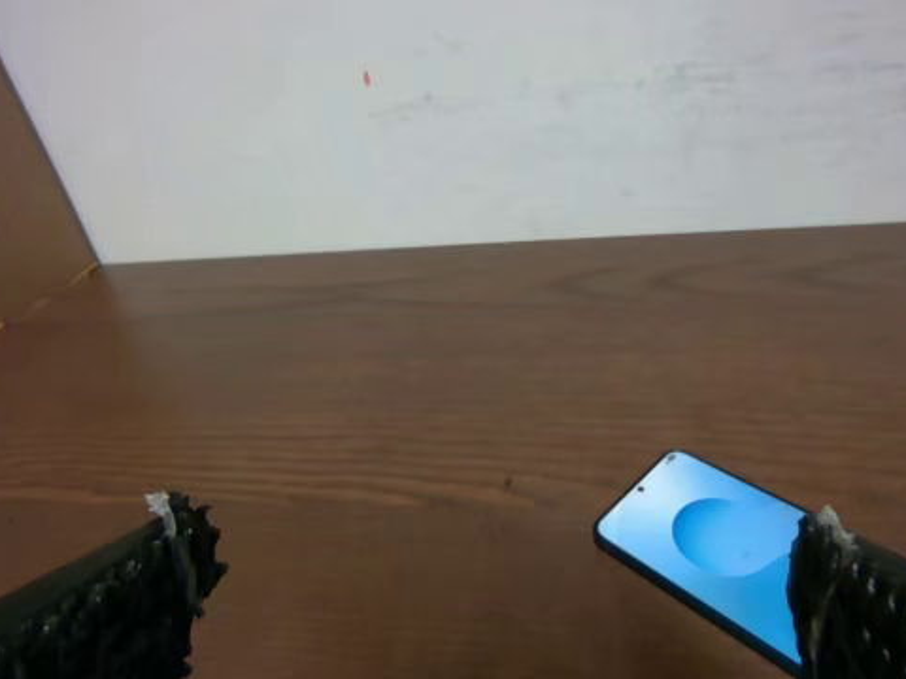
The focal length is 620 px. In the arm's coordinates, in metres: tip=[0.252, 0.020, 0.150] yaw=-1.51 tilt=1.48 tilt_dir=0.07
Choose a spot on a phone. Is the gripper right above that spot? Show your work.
Phone: at (720, 547)
Where the gripper would land: below the image
Gap right in the image ≈ 0.081 m
Gap up in the image ≈ 0.123 m
Image right, in the arm's axes = (cos(yaw), sin(yaw)) = (cos(-1.51), sin(-1.51)) = (0.061, -0.998)
Image up, in the arm's axes = (-sin(yaw), cos(yaw)) = (0.998, 0.061)
Move = gap right × image right + gap up × image up = 0.081 × (0.061, -0.998) + 0.123 × (0.998, 0.061) = (0.128, -0.073) m
Goal = tip + move = (0.252, 0.020) + (0.128, -0.073) = (0.380, -0.053) m
Distance to move = √(0.128² + (-0.073)²) = 0.147 m
Lined up (within 0.02 m)? 0.147 ≥ 0.02, so no
